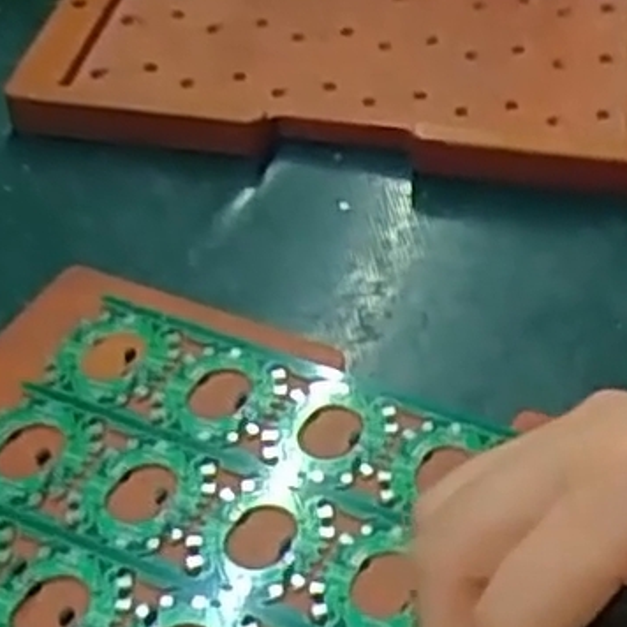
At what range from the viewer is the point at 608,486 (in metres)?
0.218

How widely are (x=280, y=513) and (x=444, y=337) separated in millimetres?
93

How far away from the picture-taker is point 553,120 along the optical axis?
424 mm

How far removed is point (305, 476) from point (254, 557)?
2.8 cm

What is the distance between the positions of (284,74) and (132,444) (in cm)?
18.7

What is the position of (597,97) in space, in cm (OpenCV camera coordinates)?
(10.7, -8.0, 43.6)

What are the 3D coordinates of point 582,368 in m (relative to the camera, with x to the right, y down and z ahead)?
(0.082, 0.017, 0.347)

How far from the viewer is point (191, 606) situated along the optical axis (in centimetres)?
27.3

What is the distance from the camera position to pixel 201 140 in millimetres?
428

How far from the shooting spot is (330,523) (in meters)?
0.290

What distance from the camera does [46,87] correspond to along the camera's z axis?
1.417ft

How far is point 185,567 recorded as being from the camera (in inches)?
11.09

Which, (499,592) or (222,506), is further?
(222,506)

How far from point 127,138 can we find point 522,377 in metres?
0.175

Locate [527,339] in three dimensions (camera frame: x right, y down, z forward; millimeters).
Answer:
(66, 8, 356)

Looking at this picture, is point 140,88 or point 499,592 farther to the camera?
point 140,88

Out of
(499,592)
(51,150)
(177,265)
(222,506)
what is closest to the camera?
(499,592)

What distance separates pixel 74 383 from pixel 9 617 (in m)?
0.076

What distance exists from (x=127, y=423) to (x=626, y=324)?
0.517 ft

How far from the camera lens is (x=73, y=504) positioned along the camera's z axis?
0.975 ft

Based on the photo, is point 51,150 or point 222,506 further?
point 51,150

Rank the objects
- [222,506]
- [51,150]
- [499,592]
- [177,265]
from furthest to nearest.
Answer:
[51,150] → [177,265] → [222,506] → [499,592]

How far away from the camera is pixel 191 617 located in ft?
0.889
